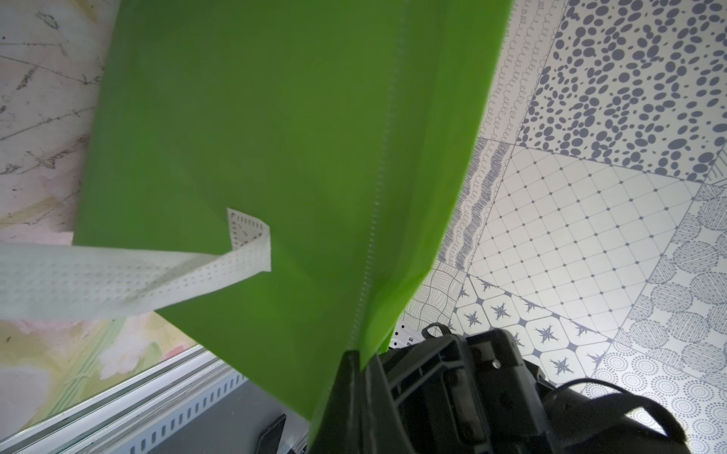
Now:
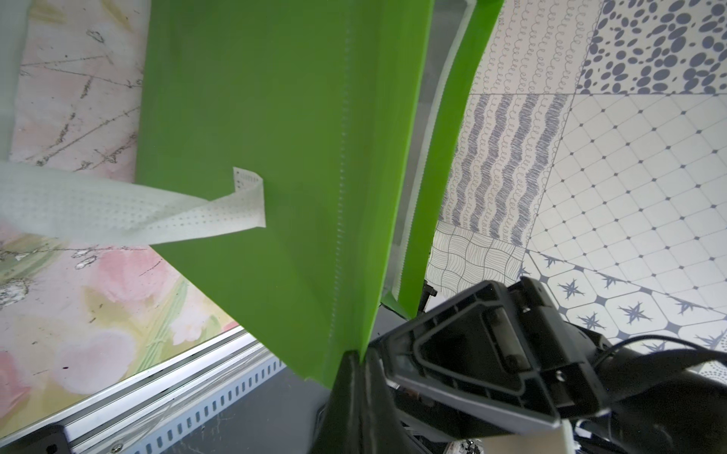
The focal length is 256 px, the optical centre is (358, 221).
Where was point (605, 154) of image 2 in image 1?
[534, 199]
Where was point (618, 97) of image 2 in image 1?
[546, 153]
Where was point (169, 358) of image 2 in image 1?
[93, 396]
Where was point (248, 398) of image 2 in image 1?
[185, 430]
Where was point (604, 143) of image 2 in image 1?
[534, 190]
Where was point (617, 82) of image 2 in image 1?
[546, 141]
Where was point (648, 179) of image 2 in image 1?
[563, 224]
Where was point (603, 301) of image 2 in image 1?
[524, 323]
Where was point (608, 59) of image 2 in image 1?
[541, 121]
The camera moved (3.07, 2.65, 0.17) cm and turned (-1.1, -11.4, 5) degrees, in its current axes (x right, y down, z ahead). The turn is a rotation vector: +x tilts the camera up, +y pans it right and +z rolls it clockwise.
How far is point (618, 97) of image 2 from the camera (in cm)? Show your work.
Match in image 1: (546, 153)
Lens distortion: small, but non-square pixels can throw off triangulation
Estimated depth ≈ 52.0 cm
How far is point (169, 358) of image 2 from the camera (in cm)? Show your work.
Match in image 1: (93, 396)
Lens distortion: small, but non-square pixels can throw off triangulation
Estimated depth ≈ 31.5 cm
